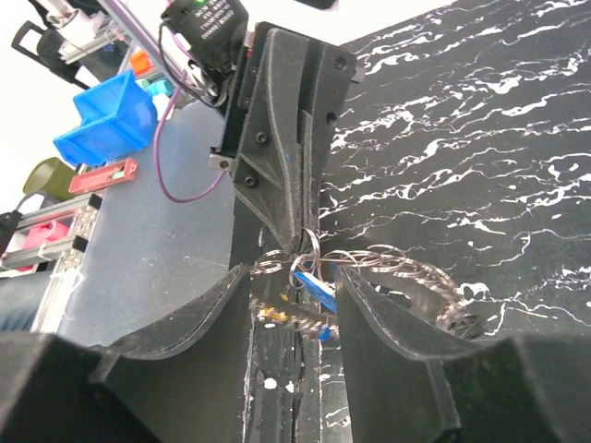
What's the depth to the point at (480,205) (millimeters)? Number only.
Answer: 450
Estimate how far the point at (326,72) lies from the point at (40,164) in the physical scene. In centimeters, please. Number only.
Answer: 262.6
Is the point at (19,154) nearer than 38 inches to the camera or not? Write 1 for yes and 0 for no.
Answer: 0
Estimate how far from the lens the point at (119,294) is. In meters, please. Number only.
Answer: 0.658
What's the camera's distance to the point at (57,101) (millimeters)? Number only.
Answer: 2417
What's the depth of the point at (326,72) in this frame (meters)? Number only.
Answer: 0.207
